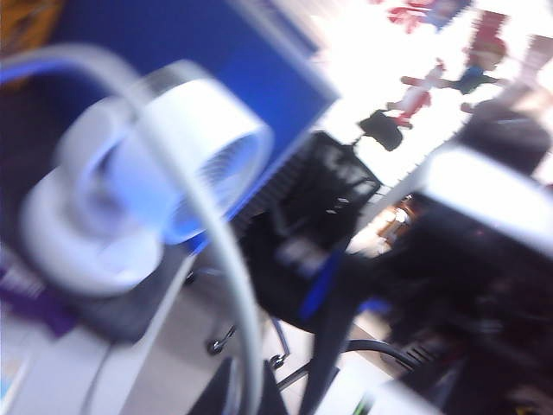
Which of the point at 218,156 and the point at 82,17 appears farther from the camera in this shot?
the point at 82,17

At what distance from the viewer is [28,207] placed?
0.519 metres

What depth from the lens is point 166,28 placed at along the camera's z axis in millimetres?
713

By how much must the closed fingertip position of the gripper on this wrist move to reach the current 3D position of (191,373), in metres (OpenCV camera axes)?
(-0.334, 0.576, 1.367)

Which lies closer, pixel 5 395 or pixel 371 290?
pixel 371 290

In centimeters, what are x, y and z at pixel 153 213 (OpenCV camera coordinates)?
(-16.1, 0.6, 48.6)

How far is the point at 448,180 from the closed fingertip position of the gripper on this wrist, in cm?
11.4

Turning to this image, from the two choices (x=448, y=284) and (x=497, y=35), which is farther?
(x=497, y=35)

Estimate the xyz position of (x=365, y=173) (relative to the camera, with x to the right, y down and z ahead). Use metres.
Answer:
(0.413, -0.177, 1.975)

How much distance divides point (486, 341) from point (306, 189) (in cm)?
183.6

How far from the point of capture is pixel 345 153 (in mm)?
1977

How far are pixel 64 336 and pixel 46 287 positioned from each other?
71mm

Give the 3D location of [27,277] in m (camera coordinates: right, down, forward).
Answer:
(-0.327, 0.089, 0.502)

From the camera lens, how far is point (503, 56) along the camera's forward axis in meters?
2.143

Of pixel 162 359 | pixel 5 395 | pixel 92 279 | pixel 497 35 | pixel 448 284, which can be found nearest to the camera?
pixel 448 284

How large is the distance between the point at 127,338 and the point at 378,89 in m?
2.086

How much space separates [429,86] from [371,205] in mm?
774

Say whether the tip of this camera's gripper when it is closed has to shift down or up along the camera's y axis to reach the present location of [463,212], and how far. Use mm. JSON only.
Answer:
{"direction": "up", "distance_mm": 36}

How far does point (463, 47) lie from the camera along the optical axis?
217.9cm

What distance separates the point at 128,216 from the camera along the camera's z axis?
0.573m

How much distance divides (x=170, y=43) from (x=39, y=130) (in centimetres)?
27.1

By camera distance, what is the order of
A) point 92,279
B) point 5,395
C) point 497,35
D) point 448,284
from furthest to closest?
point 497,35 > point 92,279 > point 5,395 > point 448,284

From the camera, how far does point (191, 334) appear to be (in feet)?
5.237

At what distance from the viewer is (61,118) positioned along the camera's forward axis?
71.4 cm

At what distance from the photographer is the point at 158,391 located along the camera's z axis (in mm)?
1333

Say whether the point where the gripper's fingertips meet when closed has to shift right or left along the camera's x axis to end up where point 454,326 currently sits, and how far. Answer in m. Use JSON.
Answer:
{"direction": "right", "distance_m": 0.090}

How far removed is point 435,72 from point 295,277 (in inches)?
57.88
